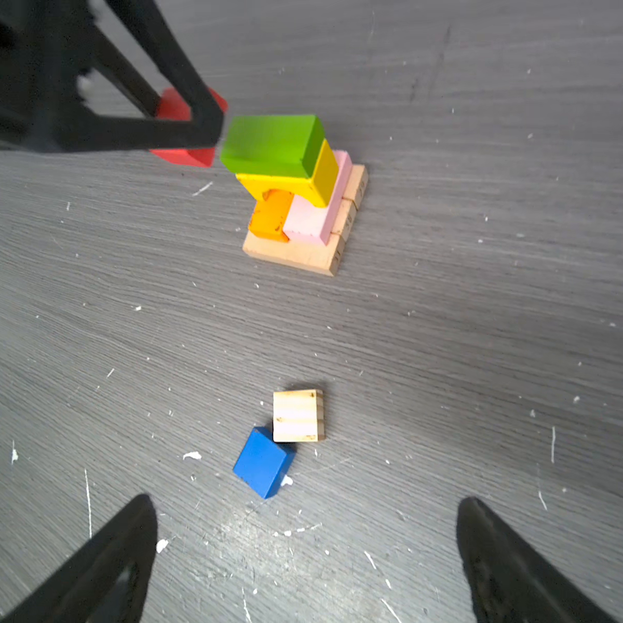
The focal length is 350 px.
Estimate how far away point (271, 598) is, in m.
0.211
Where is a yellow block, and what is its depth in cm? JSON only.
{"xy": [314, 189], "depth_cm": 21.4}
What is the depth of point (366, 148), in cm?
26.5
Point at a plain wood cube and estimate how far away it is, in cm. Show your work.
Pixel: (297, 407)
Edges: (273, 417), (322, 414)
Span in the image = √((322 − 273)² + (417 − 414)²) = 49 px
Real span ≈ 3.2 cm
Depth = focal length × real span / span in the image = 350 × 3.2 / 49 = 22.9 cm
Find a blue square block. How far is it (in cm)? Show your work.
Pixel: (266, 457)
Edges: (242, 451), (285, 473)
Span in the image = √((285 − 242)² + (473 − 451)²) = 48 px
Real span ≈ 3.1 cm
Depth = focal length × real span / span in the image = 350 × 3.1 / 48 = 22.6 cm
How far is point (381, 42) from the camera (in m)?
0.284
